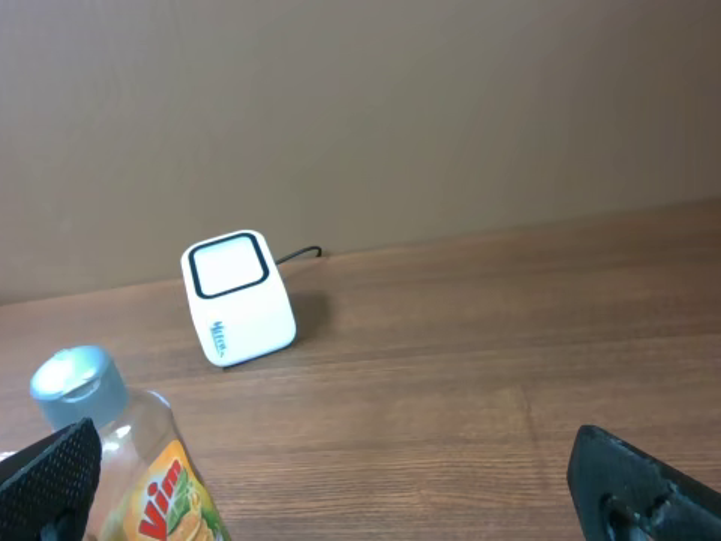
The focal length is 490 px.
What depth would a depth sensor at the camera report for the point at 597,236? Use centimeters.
around 56.4cm
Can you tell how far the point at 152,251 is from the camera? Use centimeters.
around 65.7cm
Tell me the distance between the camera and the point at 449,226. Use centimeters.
around 62.4cm
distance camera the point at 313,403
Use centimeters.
around 39.2cm
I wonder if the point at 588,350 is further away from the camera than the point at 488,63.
no
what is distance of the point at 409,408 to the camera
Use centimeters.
around 37.0cm
